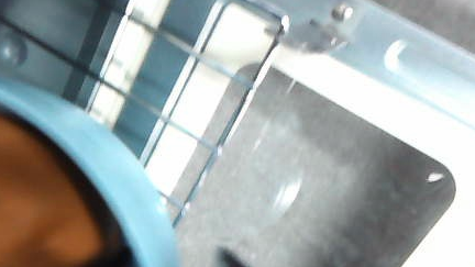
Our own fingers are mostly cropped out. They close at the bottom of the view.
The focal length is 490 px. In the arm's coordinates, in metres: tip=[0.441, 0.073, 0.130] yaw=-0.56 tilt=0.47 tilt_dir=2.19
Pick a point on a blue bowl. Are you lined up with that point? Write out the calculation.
Blue bowl: pixel (150, 232)
Going straight down, the gripper lands at: (178, 258)
Gap right in the image ≈ 0.001 m
Gap up in the image ≈ 0.014 m
Image right, in the arm's axes = (cos(yaw), sin(yaw)) = (cos(-0.56), sin(-0.56)) = (0.847, -0.531)
Image up, in the arm's axes = (-sin(yaw), cos(yaw)) = (0.531, 0.847)
Move = gap right × image right + gap up × image up = 0.001 × (0.847, -0.531) + 0.014 × (0.531, 0.847) = (0.008, 0.011) m
Target = tip + move = (0.441, 0.073) + (0.008, 0.011) = (0.449, 0.084) m
Distance to move = √(0.008² + 0.011²) = 0.014 m
Lined up (within 0.02 m)? 0.014 < 0.02, so yes
